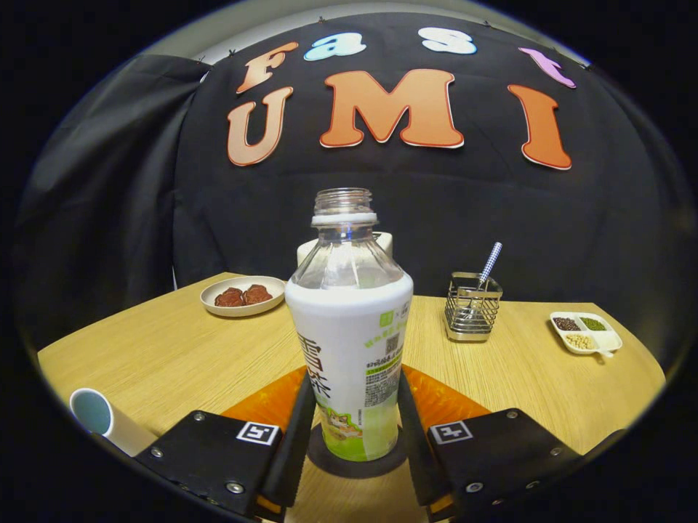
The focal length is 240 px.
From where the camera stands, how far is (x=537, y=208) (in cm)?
37.4

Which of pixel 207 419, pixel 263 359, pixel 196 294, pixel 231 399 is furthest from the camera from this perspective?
pixel 196 294

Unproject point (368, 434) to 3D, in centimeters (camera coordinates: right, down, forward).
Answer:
(1.0, 11.7, 10.5)

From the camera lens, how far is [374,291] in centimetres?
8.5

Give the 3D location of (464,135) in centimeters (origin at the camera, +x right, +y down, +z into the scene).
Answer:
(23.3, -30.1, 38.1)

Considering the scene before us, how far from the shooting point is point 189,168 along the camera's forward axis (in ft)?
2.218

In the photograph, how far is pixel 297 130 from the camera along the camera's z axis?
0.498 m

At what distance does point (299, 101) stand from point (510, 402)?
2.563 ft

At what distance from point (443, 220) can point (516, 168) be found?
218 mm

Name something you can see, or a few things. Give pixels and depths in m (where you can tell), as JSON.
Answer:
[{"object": "bottle", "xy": [352, 349], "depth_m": 0.088}, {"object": "straw", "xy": [491, 261], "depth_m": 0.360}, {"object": "small divided dish", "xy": [586, 333]}, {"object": "table", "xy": [177, 349], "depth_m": 0.237}, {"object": "dark round coaster", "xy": [357, 470]}, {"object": "cup", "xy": [96, 418]}]

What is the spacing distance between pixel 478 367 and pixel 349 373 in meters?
0.231

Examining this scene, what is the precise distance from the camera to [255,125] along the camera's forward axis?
54.1 cm

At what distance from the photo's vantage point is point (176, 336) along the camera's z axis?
26.1cm

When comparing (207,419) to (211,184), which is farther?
(211,184)

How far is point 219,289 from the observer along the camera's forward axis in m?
0.417

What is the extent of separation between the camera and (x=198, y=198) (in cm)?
68.7

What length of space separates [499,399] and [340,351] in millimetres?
223
